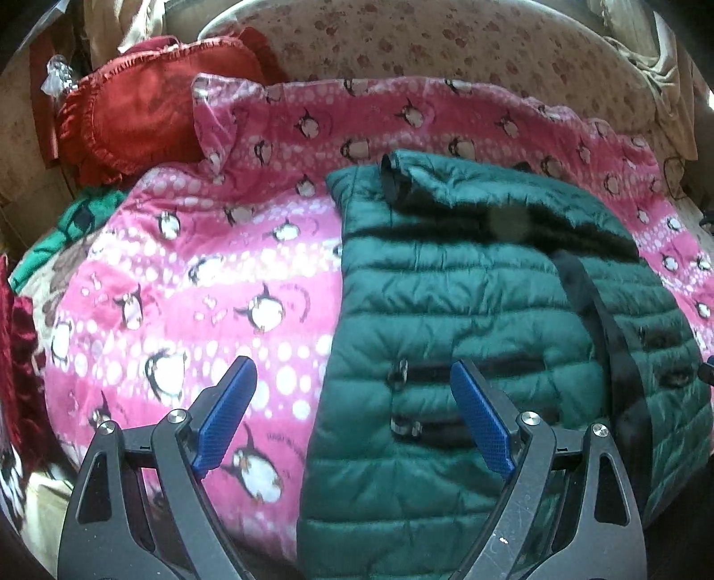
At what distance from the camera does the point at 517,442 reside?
2.38 inches

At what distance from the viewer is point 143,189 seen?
0.956ft

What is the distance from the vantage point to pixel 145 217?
288mm

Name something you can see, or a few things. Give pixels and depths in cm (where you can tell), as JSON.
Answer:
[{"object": "pink penguin blanket", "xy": [201, 277], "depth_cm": 29.0}, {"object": "dark green quilted puffer jacket", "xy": [491, 304], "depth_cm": 19.7}, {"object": "red ruffled pillow", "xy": [133, 120]}, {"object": "green cloth", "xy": [67, 232]}]

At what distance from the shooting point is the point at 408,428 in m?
0.14

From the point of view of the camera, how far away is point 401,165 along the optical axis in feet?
0.87

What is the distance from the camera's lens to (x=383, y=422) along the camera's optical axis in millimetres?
148

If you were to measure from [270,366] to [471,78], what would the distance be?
0.57m

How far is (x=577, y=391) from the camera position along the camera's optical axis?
0.13 meters

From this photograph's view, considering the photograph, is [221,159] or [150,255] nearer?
[150,255]

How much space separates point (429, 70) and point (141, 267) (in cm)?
57.0

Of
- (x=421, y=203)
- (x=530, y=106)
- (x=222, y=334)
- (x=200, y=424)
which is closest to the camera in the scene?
(x=200, y=424)

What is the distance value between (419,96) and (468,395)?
49.2 centimetres

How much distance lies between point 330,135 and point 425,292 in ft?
1.19

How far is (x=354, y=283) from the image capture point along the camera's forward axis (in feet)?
0.71

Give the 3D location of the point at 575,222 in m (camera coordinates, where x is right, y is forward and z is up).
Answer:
(0.261, 0.239, 0.082)

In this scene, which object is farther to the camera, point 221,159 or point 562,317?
point 221,159

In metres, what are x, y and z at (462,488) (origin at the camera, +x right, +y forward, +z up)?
(0.061, 0.117, -0.110)
